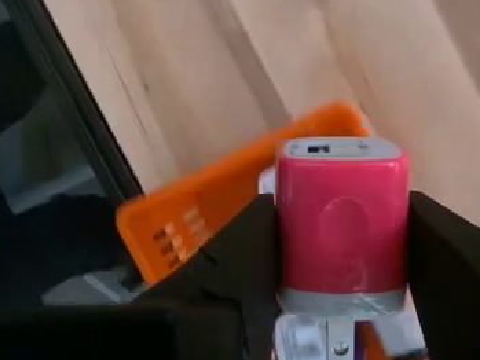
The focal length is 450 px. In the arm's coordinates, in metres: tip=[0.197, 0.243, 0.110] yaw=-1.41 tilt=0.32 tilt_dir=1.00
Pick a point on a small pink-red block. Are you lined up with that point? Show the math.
Small pink-red block: pixel (340, 213)
Going straight down, the gripper lands at: (350, 211)
Gap right in the picture: about 0.001 m
Gap up in the picture: about 0.006 m
Picture right, in the arm's axes = (cos(yaw), sin(yaw)) = (cos(-1.41), sin(-1.41)) = (0.160, -0.987)
Picture up, in the arm's axes = (-sin(yaw), cos(yaw)) = (0.987, 0.160)
Move = gap right * picture right + gap up * picture up = 0.001 * (0.160, -0.987) + 0.006 * (0.987, 0.160) = (0.006, 0.000) m
New position = tip + move = (0.197, 0.243) + (0.006, 0.000) = (0.203, 0.243) m
Distance to move = sqrt(0.006^2 + 0.000^2) = 0.006 m
Lined up (within 0.02 m)? 0.006 < 0.02, so yes
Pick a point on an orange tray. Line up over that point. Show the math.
Orange tray: pixel (216, 205)
Going straight down, the gripper lands at: (350, 211)
Gap right in the picture: about -0.088 m
Gap up in the picture: about -0.039 m
Picture right, in the arm's axes = (cos(yaw), sin(yaw)) = (cos(-1.41), sin(-1.41)) = (0.160, -0.987)
Picture up, in the arm's axes = (-sin(yaw), cos(yaw)) = (0.987, 0.160)
Move = gap right * picture right + gap up * picture up = -0.088 * (0.160, -0.987) + (-0.039) * (0.987, 0.160) = (-0.053, 0.081) m
New position = tip + move = (0.197, 0.243) + (-0.053, 0.081) = (0.144, 0.324) m
Distance to move = sqrt((-0.053)^2 + 0.081^2) = 0.097 m
Lined up already (within 0.02 m)? 0.097 >= 0.02, so no
